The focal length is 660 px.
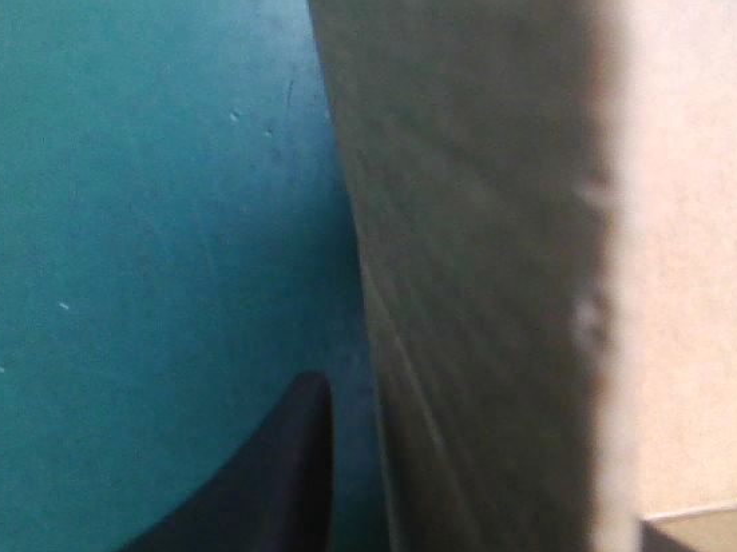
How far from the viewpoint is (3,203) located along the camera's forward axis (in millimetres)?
195

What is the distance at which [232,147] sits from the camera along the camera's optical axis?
0.19 metres

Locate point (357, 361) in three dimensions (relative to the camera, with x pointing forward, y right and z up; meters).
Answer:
(0.205, -0.003, -0.026)

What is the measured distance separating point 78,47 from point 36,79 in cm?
1.5

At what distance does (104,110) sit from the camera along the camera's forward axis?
7.43 inches

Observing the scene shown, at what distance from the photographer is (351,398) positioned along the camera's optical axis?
208 millimetres

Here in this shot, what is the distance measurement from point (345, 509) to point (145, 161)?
124 millimetres

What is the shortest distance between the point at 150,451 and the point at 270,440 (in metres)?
0.14

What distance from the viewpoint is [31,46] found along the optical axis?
0.607 feet

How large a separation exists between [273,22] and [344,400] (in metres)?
0.11

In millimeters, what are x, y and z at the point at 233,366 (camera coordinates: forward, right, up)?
(206, -41, -28)

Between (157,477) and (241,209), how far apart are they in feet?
0.30

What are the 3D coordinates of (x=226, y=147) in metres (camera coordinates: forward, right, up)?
(0.191, -0.041, 0.037)

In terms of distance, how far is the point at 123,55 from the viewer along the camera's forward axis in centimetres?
18.5

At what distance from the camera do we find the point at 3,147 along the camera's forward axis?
19.1 cm

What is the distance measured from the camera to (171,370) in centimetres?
20.6

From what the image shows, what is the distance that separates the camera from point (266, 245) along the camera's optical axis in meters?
0.20

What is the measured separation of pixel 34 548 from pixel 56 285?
0.09 metres
